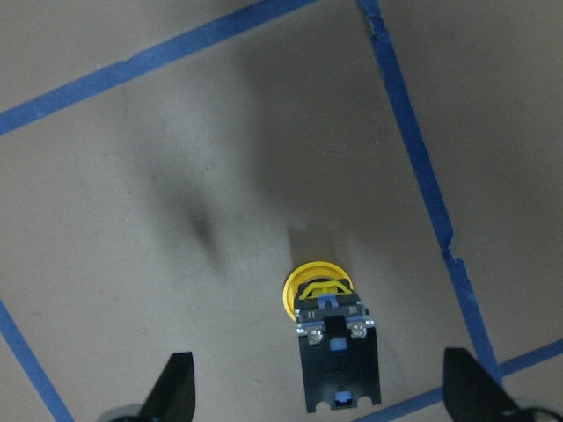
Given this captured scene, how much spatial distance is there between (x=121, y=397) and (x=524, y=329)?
0.789 feet

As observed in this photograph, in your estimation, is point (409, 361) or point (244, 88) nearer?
point (244, 88)

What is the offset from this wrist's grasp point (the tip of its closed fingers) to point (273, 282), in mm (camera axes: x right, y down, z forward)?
(-19, -18, 68)

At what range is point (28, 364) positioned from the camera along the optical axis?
23.0cm

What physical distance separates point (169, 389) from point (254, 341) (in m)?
0.119

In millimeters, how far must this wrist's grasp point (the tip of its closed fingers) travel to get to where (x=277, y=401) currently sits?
101

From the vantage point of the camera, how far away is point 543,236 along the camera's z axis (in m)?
0.230

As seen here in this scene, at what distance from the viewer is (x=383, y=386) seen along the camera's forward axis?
245mm

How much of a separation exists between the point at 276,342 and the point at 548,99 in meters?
0.198

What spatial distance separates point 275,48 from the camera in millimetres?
203

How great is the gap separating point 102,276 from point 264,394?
0.115 metres

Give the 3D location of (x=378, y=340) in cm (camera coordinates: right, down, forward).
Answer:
(5.5, 7.5, 23.8)

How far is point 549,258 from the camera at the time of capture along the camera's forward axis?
0.233 metres

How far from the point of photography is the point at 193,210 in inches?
8.56

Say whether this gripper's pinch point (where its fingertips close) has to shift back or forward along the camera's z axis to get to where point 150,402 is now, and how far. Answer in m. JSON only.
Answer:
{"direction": "back", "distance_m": 0.048}

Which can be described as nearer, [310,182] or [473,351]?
[310,182]

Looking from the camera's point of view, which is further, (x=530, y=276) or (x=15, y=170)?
(x=530, y=276)

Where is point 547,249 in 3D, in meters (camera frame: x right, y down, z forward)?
(0.150, 0.021, 0.232)

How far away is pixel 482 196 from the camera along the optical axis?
0.223m

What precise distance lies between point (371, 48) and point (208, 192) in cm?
11.1

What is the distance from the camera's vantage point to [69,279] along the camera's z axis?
8.73 inches

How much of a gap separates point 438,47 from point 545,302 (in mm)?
159

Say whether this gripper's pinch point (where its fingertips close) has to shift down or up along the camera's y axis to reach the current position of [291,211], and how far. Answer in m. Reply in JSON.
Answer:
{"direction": "up", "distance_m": 0.058}

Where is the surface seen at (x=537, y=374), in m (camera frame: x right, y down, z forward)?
(0.155, 0.099, 0.248)

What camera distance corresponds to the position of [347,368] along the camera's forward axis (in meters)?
0.154
